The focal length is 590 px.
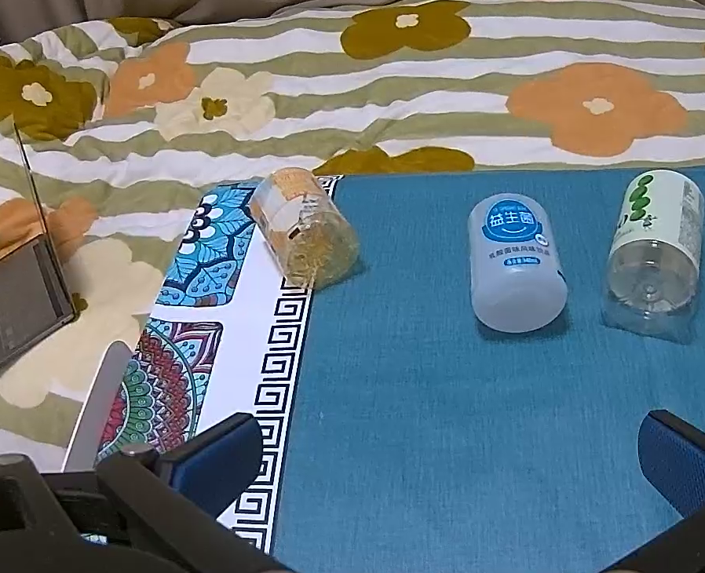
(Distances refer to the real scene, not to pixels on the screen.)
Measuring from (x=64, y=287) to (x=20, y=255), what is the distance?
0.172 metres

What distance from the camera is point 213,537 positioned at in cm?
7.4

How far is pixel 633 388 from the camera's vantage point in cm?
32.8

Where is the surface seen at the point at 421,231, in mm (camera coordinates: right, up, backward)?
(54, 43, -458)

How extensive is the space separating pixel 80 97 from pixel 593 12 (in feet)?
3.768

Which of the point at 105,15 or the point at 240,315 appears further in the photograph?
the point at 105,15

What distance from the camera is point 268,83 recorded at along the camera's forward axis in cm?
108.9

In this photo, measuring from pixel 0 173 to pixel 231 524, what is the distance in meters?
0.944

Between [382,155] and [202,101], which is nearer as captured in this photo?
[382,155]

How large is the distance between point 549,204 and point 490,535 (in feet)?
0.902

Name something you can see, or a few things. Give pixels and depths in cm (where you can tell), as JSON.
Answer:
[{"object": "striped floral quilt", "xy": [462, 71], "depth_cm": 97.6}, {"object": "yellowish clear cup", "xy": [303, 235]}, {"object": "open grey laptop", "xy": [11, 302], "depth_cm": 77.8}]

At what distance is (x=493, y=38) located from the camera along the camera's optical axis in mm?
1031

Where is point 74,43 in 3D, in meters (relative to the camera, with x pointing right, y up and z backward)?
(-0.749, 0.617, -1.314)

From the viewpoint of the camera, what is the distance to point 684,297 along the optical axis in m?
0.333

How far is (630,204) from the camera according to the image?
0.367 meters

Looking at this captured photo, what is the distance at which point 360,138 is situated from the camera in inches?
35.66

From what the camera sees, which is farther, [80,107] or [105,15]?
[105,15]

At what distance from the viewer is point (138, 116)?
110.0 centimetres
